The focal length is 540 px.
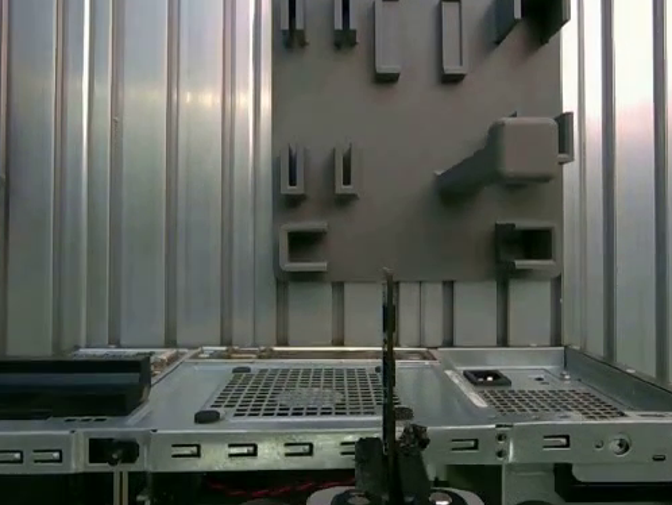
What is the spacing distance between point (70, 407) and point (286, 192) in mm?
180

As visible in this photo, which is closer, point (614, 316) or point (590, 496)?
point (590, 496)

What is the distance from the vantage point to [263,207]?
0.38 meters

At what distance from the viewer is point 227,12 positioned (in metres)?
0.38

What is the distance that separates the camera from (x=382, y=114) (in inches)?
14.73

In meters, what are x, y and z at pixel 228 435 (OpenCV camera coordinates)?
(-0.042, 0.071, 0.212)

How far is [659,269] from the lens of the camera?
38.1cm

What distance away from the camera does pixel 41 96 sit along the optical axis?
0.38 metres

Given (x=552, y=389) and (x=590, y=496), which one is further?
(x=552, y=389)

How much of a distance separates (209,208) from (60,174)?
10.8cm

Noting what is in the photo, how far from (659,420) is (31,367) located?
0.27 m

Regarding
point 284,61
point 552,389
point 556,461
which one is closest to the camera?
point 556,461

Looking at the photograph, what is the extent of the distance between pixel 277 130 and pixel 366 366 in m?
0.17

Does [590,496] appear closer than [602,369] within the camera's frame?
Yes

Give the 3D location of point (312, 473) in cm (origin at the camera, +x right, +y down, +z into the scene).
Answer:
(-1.0, 9.0, 22.1)

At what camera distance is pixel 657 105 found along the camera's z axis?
0.38 metres

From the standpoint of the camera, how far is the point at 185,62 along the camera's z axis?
1.241 ft

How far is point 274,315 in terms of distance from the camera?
0.38m

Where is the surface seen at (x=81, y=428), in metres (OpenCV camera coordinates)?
(-0.100, 0.069, 0.214)

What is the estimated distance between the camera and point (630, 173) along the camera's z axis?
381 millimetres

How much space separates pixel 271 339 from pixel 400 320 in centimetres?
9.2

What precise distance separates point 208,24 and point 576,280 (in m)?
0.32

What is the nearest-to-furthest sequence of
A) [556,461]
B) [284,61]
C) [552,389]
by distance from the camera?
[556,461] < [552,389] < [284,61]
